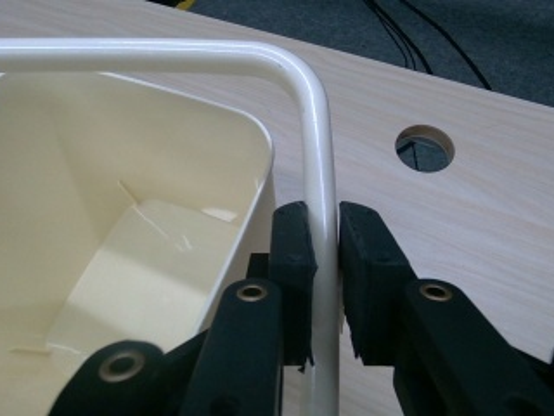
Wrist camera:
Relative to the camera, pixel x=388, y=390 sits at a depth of 0.24 meters.
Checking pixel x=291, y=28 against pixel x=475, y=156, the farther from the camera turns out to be pixel x=291, y=28.
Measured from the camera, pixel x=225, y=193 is 0.26 meters away.
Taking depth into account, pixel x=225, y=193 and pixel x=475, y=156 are 0.21 meters apart.
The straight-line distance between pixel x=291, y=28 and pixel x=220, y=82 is 1.07 meters.
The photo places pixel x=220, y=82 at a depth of 0.37 meters.
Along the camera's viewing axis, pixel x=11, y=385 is 0.24 meters out.
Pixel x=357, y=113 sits 0.34 meters from the camera.
